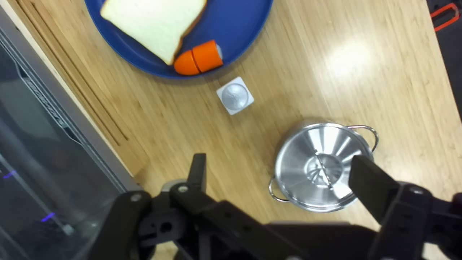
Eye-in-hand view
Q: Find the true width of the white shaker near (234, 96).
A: 3.5 cm.
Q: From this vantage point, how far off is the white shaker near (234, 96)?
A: 31.4 cm.
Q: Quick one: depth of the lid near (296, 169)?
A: 33.8 cm.
